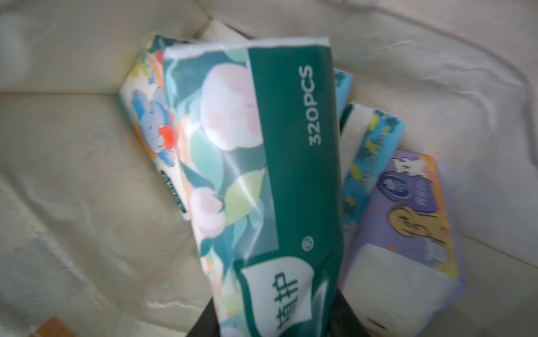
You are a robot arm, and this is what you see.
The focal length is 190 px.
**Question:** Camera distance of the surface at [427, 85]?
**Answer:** 17.2 cm

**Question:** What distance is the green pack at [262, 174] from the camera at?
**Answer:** 5.9 cm

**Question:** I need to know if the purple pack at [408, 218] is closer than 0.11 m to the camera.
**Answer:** no

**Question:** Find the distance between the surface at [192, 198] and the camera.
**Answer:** 6.2 cm

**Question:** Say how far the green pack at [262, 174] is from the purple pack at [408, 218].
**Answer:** 14.1 cm

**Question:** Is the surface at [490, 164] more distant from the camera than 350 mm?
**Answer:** no

